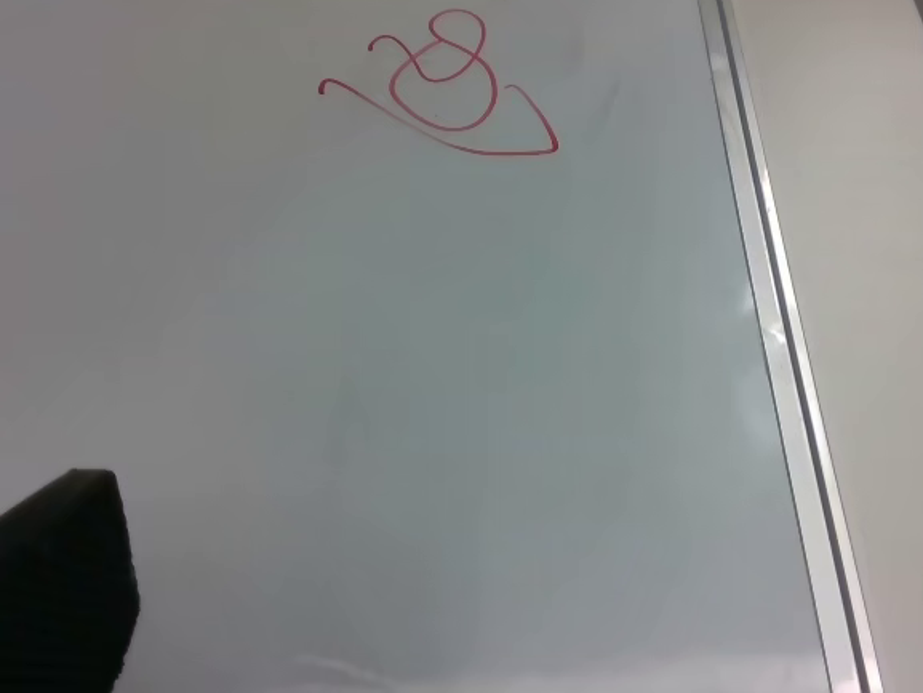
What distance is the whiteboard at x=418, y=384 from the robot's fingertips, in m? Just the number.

0.341

